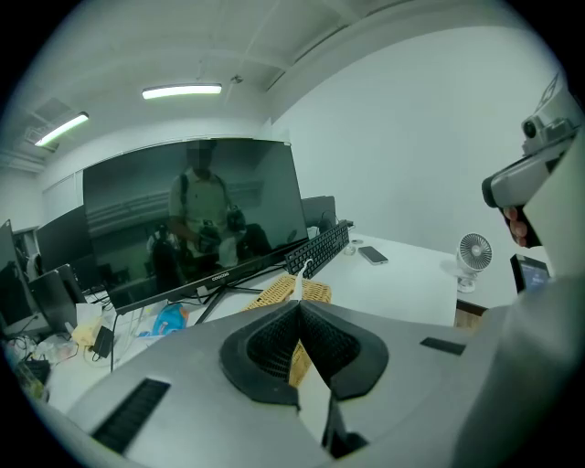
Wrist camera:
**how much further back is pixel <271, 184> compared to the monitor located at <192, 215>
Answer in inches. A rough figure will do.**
5 inches

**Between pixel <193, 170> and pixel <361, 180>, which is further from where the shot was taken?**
pixel <361, 180>

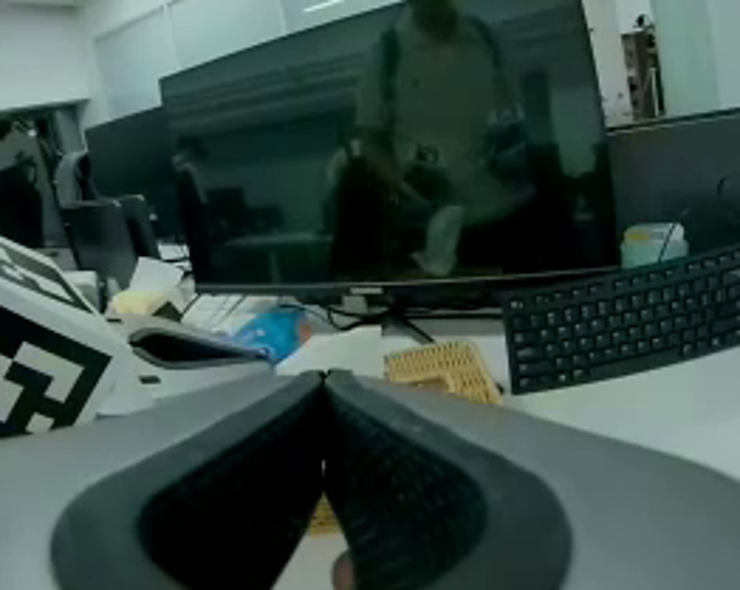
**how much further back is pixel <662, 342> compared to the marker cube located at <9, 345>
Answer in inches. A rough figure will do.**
13 inches

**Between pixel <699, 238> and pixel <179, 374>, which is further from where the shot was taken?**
pixel <699, 238>

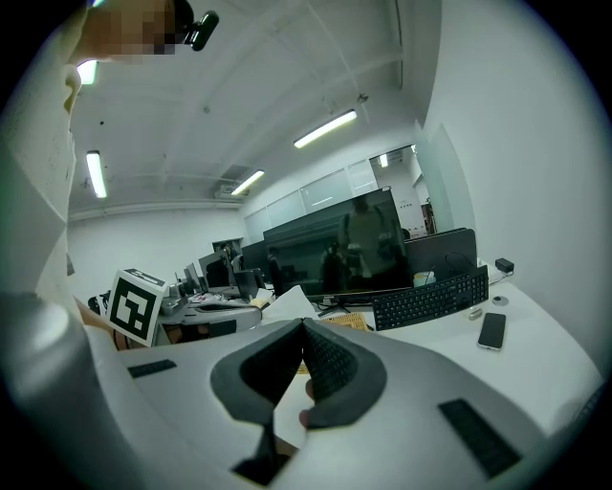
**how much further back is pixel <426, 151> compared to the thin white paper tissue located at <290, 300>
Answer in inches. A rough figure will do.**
53 inches

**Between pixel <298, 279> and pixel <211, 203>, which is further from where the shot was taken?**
pixel <211, 203>

